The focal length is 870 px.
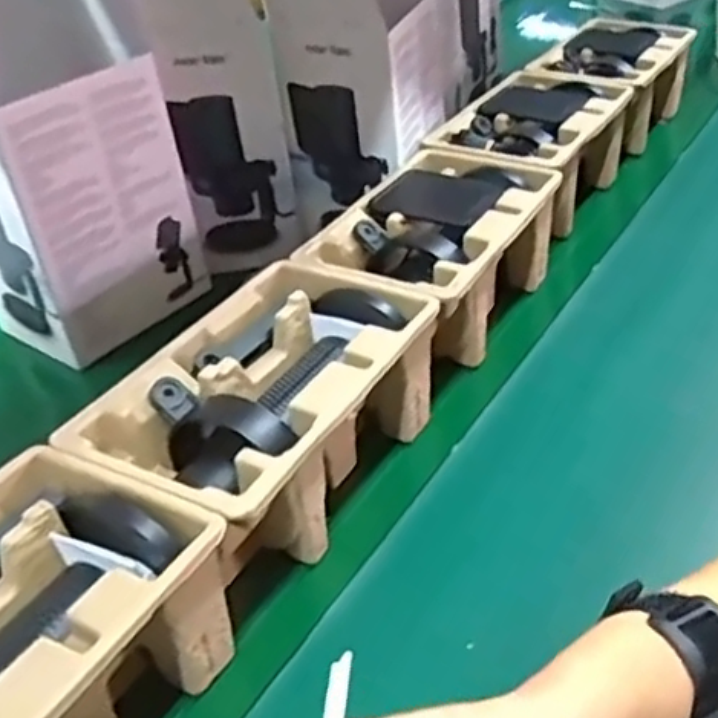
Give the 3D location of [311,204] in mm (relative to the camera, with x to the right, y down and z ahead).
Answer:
(-43, -151, 851)

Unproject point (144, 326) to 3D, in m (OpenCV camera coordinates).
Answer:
(-0.185, -0.030, 0.811)

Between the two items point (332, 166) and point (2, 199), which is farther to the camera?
point (332, 166)

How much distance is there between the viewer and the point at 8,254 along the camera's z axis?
74.9 cm

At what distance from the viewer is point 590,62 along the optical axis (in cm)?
98.3

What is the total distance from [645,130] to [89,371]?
67.4 centimetres

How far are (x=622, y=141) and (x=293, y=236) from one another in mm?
394

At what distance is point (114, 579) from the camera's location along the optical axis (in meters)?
0.454

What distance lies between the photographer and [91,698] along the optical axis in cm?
48.9

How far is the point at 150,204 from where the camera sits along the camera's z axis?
781 mm

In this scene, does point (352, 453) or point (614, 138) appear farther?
point (614, 138)

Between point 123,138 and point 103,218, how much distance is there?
6.7 centimetres

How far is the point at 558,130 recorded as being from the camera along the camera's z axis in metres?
0.837

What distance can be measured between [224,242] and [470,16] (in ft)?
1.467

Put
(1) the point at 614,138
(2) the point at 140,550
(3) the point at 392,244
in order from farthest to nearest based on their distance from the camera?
1. (1) the point at 614,138
2. (3) the point at 392,244
3. (2) the point at 140,550

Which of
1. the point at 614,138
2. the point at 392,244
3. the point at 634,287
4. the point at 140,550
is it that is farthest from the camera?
the point at 614,138

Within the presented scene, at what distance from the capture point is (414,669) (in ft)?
2.354

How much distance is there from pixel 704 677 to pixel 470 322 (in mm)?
412

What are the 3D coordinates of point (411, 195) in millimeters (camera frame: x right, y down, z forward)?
(47, -143, 752)

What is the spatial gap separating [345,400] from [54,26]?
46.7 cm

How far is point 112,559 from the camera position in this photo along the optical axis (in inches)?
19.39

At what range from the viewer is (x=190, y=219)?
0.821 metres

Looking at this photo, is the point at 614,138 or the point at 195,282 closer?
the point at 195,282
